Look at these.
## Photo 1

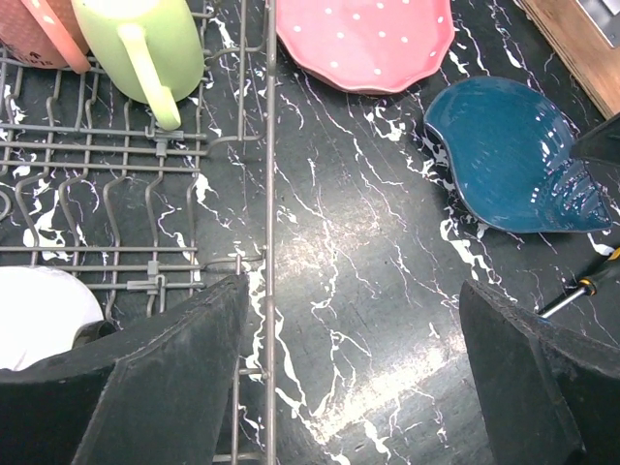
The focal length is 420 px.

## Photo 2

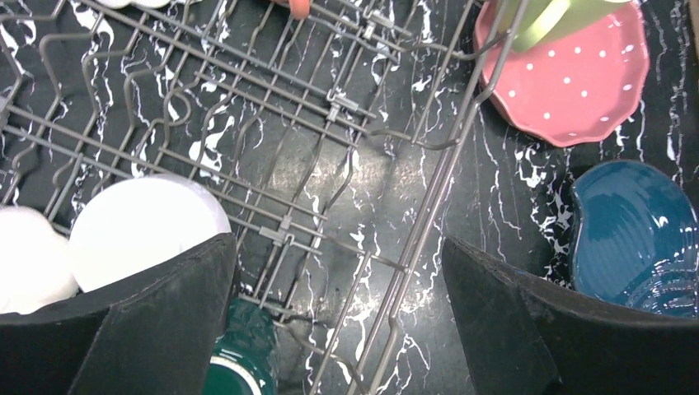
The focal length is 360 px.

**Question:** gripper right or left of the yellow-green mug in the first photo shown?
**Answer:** Right

